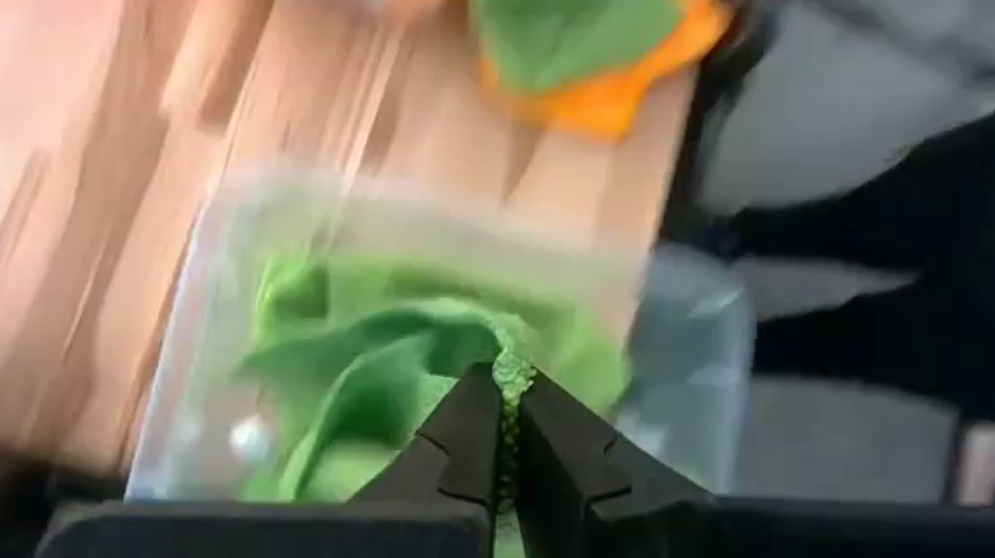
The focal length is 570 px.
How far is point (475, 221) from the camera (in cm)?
40.5
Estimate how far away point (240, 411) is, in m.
0.363
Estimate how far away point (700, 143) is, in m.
0.445
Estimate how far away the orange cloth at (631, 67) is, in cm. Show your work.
Actual size ≈ 17.1 cm
Endpoints: (512, 112), (722, 34)
Size in the image = √((722 − 512)² + (112 − 34)²) = 224 px
Depth = focal length × actual size ÷ size in the image = 570 × 17.1 ÷ 224 = 43.5 cm
